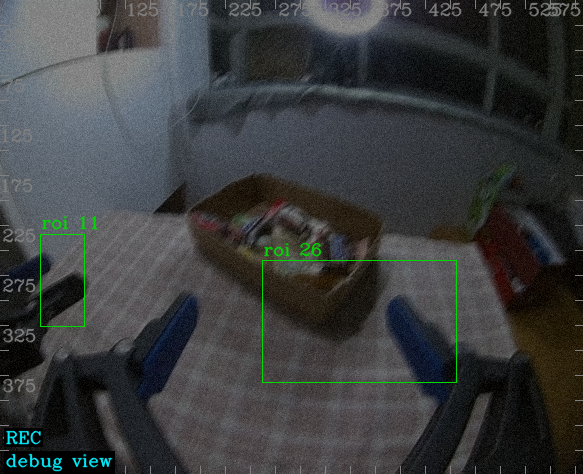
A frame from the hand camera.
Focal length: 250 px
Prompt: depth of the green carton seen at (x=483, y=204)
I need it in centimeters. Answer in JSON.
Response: {"estimate_cm": 67.2}

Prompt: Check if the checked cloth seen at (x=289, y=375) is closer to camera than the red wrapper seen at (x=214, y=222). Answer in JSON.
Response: {"estimate": true}

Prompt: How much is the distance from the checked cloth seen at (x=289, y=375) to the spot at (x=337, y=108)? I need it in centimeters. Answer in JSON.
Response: {"estimate_cm": 69.3}

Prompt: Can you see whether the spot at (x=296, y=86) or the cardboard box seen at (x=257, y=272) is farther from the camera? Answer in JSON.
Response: {"estimate": "spot at (x=296, y=86)"}

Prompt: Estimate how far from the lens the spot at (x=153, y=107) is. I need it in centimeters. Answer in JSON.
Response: {"estimate_cm": 60.4}

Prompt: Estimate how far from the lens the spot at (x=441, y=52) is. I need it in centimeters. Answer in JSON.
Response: {"estimate_cm": 93.3}

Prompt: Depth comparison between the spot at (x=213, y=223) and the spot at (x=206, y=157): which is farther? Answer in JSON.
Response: {"estimate": "spot at (x=206, y=157)"}

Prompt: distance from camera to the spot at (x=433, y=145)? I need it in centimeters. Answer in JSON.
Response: {"estimate_cm": 65.9}

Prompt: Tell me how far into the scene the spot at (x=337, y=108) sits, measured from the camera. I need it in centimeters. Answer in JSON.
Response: {"estimate_cm": 65.5}

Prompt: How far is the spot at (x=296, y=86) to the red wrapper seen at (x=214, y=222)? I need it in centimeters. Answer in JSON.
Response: {"estimate_cm": 58.7}

